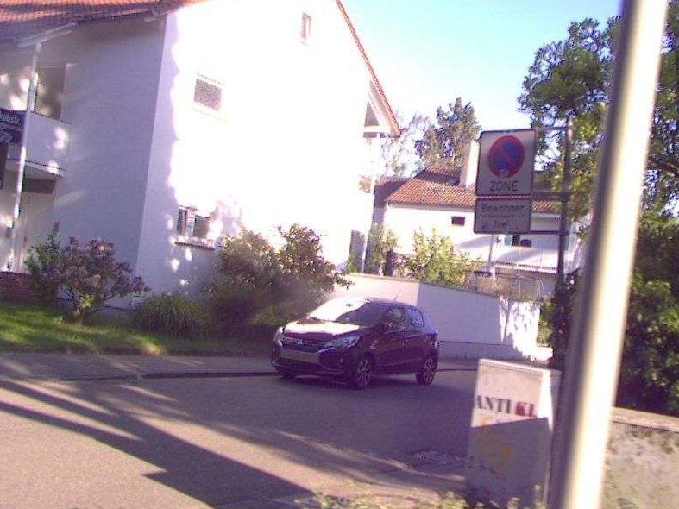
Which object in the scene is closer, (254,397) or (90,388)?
(90,388)

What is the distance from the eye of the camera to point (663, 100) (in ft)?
7.78

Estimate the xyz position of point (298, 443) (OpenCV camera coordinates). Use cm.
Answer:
(-41, 187, 869)

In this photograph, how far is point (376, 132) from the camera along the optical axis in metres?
26.4

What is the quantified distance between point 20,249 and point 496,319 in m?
14.0

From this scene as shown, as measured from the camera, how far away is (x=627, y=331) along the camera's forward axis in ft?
7.65

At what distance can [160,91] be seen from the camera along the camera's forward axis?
1855 centimetres

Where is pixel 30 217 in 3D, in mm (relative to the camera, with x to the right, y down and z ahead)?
(-7124, -779, 20524)

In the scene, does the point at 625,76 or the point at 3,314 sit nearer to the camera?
the point at 625,76

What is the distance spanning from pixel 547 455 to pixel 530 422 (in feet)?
0.76

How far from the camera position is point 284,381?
47.5 feet

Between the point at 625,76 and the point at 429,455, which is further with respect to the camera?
the point at 429,455

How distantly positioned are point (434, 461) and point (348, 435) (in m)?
1.26

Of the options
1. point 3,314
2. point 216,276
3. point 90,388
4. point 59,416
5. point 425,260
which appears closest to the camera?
point 59,416

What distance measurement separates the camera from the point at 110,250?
1599 cm

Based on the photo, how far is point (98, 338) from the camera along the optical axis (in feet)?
49.1

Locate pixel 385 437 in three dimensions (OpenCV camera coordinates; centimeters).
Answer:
(54, 204, 971)

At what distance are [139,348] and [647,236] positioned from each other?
13.0 meters

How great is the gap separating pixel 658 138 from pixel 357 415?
9.30 meters

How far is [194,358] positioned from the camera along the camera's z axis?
15.6m

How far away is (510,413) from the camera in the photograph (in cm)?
448

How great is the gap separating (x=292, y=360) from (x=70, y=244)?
26.2 feet

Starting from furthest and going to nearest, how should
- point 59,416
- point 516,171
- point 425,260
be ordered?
point 425,260 > point 59,416 > point 516,171
